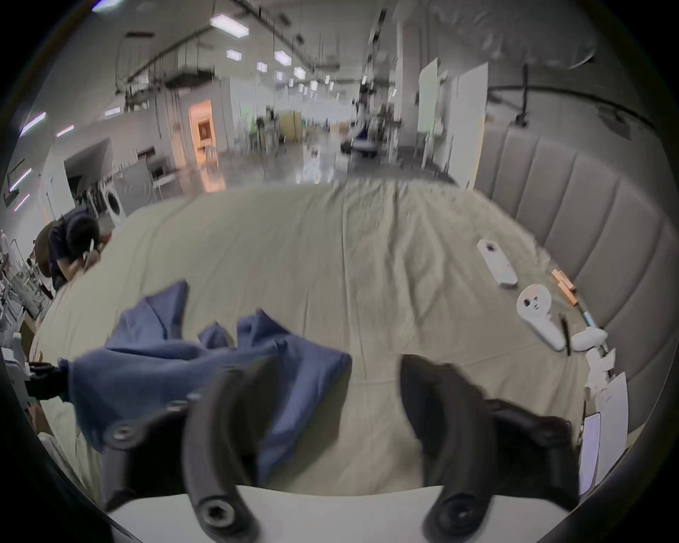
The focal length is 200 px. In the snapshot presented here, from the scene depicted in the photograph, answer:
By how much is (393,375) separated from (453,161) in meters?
3.308

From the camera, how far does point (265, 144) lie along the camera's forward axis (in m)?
4.728

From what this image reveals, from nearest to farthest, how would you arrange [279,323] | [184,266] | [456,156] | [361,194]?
[279,323]
[184,266]
[361,194]
[456,156]

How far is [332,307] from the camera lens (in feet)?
0.947

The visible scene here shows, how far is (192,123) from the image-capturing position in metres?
4.358

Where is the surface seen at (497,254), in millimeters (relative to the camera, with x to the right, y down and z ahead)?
(359, -39, 367)

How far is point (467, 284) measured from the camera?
31.7 centimetres

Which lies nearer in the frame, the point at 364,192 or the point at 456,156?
the point at 364,192

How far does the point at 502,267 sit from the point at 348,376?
375 mm

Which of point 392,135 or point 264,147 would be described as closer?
point 392,135

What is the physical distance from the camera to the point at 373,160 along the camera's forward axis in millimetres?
3362

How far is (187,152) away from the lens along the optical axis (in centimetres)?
487.3

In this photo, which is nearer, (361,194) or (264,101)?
(361,194)

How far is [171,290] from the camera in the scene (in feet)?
0.996

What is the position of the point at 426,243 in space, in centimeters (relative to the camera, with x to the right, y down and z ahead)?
(19.1, -6.3, 41.3)

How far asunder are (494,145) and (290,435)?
1009mm

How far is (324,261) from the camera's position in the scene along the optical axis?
0.369 meters

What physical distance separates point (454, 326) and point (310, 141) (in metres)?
6.874

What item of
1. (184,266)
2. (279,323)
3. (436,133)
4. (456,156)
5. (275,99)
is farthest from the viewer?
(275,99)

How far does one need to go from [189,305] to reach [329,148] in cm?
511.5

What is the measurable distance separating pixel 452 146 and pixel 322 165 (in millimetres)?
2180

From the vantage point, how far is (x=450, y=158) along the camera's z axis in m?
2.515

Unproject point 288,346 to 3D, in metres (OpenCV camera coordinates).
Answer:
(-0.063, 0.092, 0.231)
